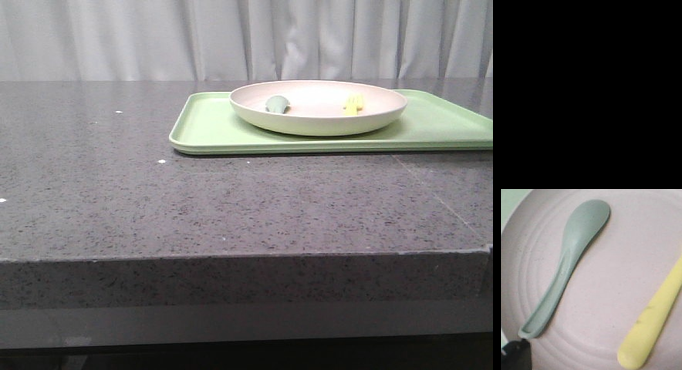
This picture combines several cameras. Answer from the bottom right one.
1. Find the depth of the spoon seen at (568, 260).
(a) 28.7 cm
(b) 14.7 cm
a
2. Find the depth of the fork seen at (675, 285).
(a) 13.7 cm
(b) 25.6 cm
b
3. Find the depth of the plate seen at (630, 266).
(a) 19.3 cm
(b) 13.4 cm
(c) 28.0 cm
c
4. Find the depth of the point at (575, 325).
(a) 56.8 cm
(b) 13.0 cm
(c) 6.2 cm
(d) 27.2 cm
d
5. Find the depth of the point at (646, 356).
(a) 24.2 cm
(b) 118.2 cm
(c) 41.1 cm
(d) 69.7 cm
a
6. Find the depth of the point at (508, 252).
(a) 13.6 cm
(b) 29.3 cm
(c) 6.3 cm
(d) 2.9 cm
b
